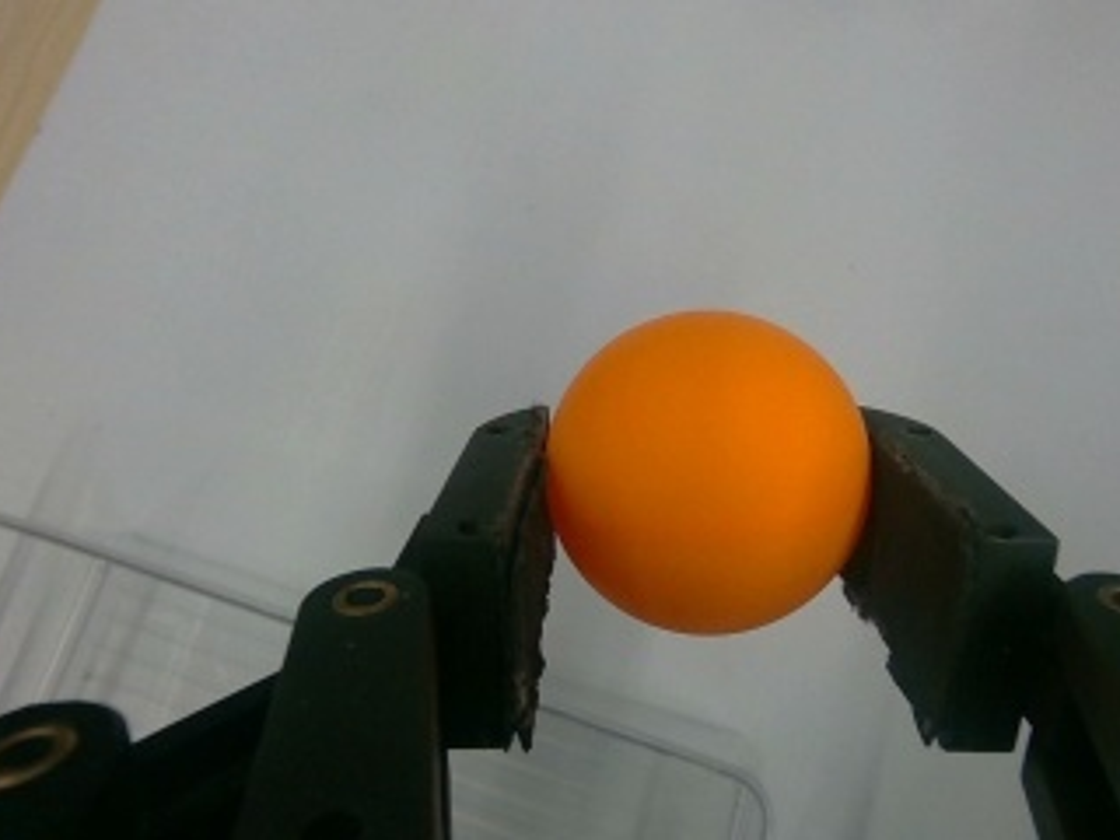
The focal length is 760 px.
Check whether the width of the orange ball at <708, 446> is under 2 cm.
no
